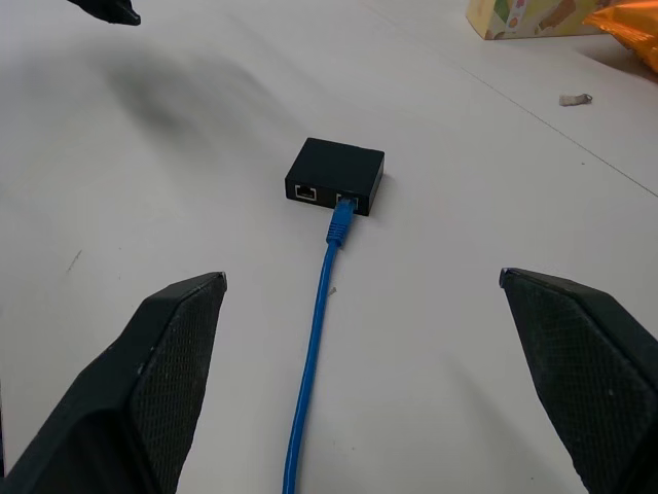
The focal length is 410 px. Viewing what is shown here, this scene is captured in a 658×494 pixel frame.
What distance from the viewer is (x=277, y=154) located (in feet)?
0.947

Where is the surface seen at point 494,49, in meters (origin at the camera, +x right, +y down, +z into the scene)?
(0.171, -0.198, 0.403)

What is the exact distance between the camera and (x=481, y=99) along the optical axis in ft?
1.135

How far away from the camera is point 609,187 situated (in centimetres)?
28.0

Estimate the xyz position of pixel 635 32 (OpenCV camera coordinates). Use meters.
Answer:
(0.271, -0.187, 0.348)

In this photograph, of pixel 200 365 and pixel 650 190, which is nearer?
pixel 200 365

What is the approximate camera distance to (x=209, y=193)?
0.263 metres

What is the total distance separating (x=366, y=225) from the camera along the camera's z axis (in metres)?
0.248

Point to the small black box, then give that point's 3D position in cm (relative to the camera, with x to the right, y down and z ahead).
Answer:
(335, 176), at (0.7, -4.4, 25.3)

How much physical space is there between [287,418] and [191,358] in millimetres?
103

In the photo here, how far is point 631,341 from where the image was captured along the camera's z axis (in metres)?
0.065

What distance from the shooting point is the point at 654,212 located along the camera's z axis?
0.872ft

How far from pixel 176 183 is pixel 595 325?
25.3 centimetres

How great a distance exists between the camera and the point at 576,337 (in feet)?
0.238

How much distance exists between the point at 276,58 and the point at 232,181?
17.1 centimetres

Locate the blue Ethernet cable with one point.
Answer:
(314,360)

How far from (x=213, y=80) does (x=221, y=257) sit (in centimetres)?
19.6

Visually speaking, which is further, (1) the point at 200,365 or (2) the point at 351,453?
(2) the point at 351,453

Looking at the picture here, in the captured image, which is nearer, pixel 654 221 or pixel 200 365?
pixel 200 365
